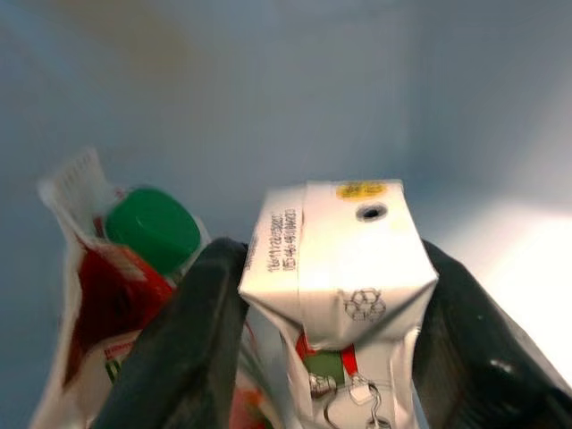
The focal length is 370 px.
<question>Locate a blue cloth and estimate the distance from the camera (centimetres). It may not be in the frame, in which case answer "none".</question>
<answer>none</answer>
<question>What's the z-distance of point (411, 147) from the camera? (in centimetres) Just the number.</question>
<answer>30.3</answer>
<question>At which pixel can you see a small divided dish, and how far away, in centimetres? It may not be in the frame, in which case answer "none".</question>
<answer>none</answer>
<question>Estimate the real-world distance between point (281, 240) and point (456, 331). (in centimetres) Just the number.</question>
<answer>3.7</answer>
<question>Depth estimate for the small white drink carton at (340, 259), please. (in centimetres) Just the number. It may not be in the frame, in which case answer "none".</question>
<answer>7.1</answer>
